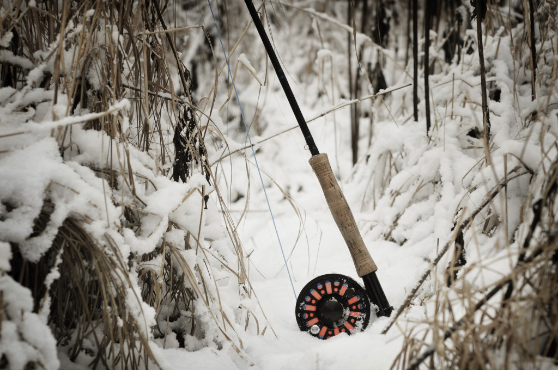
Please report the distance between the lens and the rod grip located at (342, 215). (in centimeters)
approx. 66.3 centimeters

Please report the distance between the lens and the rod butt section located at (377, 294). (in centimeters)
approx. 64.1 centimeters

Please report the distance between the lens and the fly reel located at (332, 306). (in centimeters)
approx. 64.4 centimeters

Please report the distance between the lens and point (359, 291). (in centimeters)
approx. 64.8 centimeters

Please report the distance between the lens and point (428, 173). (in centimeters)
approx. 83.9 centimeters

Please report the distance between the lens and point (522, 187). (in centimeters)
approx. 59.3 centimeters

